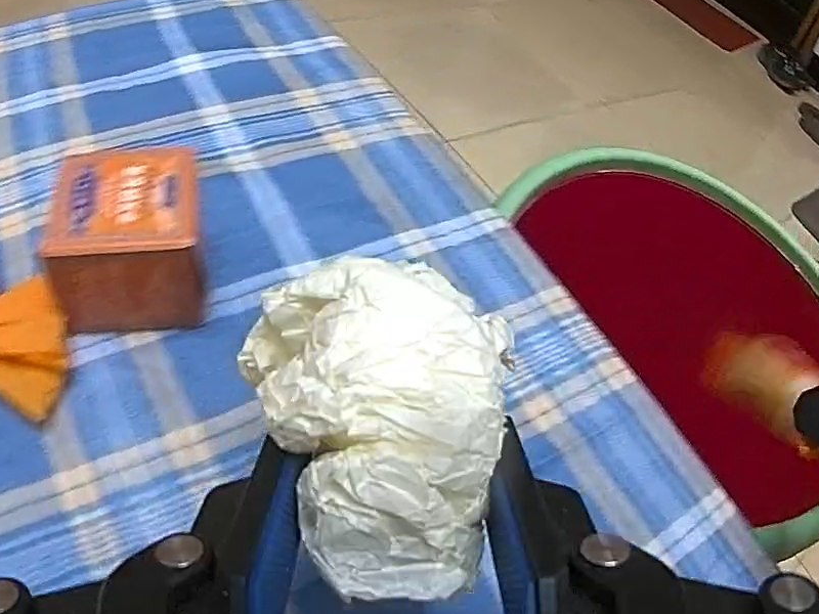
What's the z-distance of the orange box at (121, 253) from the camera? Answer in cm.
17.2 centimetres.
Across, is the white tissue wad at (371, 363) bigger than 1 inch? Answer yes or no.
Yes.
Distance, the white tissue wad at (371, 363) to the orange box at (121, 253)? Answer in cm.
10.3 centimetres.
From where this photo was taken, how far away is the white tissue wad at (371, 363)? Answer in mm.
107 millimetres.
